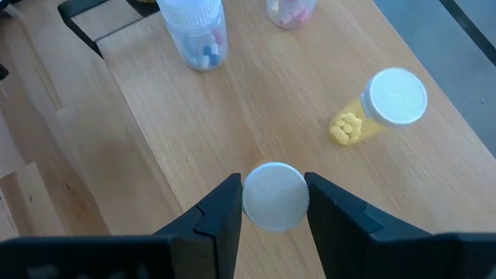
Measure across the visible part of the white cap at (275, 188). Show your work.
True size ≈ 2.6 cm
Opposite edges: (275, 162), (275, 231)
Size in the image = 231 − 162 = 69 px
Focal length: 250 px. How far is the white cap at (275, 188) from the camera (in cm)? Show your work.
Depth = focal length × true size ÷ size in the image = 250 × 2.6 ÷ 69 = 9.4 cm
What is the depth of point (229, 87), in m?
0.171
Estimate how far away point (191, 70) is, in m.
0.172
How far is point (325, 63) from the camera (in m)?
0.176
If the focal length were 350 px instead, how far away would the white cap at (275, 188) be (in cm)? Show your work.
Depth = focal length × true size ÷ size in the image = 350 × 2.6 ÷ 69 = 13.2 cm
